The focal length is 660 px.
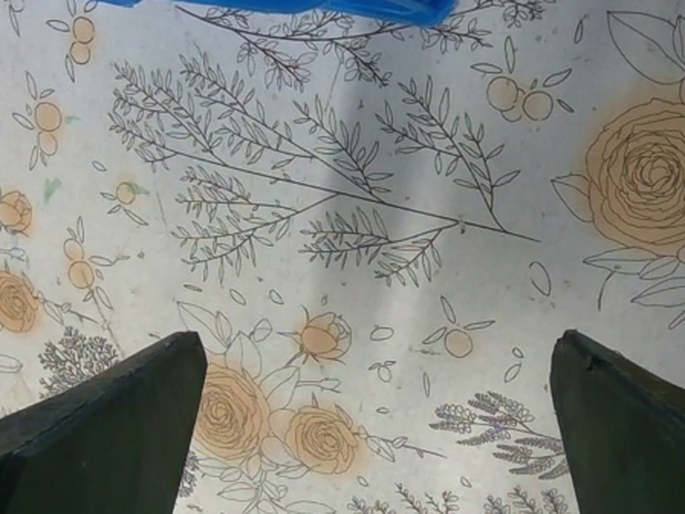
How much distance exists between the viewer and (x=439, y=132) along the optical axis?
0.638 feet

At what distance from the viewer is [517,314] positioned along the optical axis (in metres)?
0.197

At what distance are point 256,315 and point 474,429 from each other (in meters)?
0.084

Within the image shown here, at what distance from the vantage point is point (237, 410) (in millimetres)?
248

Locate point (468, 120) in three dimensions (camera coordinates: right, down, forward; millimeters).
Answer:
(37, -40, 190)

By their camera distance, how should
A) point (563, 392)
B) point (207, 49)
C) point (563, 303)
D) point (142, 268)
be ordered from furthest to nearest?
point (142, 268) > point (207, 49) > point (563, 303) > point (563, 392)

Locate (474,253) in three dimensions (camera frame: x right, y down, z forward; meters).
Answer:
(0.040, -0.001, 0.198)

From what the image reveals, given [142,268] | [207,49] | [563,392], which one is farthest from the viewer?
[142,268]

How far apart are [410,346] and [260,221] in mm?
65

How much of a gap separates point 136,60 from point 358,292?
4.36 inches

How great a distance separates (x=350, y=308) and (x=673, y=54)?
12.0cm

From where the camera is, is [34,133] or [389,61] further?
[34,133]

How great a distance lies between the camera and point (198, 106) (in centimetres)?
22.5

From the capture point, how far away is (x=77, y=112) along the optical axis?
247 millimetres

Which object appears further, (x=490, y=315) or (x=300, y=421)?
(x=300, y=421)

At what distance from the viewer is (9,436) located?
0.089 meters

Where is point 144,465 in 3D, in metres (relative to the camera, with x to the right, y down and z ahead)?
(-0.034, 0.036, 0.114)

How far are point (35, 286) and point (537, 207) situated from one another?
20.2cm

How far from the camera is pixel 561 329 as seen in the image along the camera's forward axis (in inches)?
7.59

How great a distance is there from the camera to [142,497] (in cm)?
11.3

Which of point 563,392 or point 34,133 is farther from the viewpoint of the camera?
point 34,133

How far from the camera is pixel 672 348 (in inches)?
7.14

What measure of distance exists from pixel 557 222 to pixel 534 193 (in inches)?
0.42
